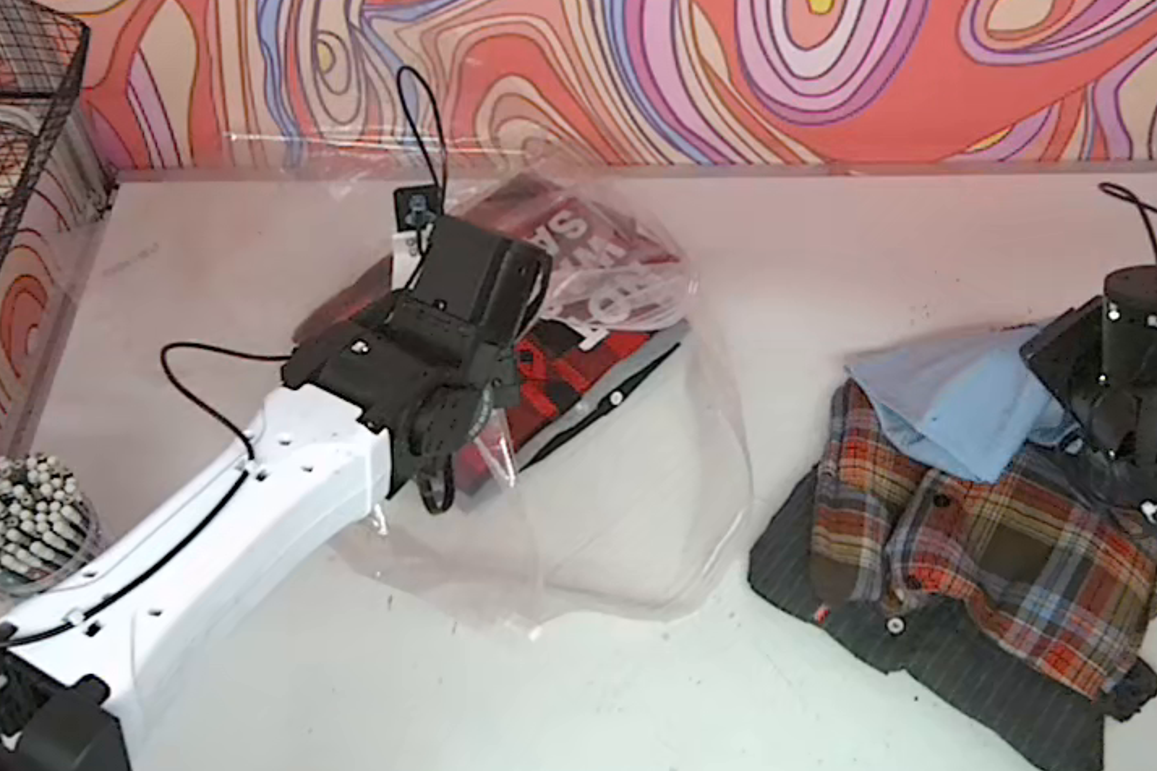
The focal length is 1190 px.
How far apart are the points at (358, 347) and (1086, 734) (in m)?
0.592
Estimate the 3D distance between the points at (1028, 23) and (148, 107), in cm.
87.7
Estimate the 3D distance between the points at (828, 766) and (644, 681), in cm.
14.6
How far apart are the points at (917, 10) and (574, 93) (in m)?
0.343
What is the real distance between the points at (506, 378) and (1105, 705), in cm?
49.0
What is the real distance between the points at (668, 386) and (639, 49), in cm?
33.8
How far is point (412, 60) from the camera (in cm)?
116.6
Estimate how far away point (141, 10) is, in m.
1.118
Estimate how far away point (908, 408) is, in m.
0.926
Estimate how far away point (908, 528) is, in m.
0.899
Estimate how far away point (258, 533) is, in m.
0.502
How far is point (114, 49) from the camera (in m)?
1.151
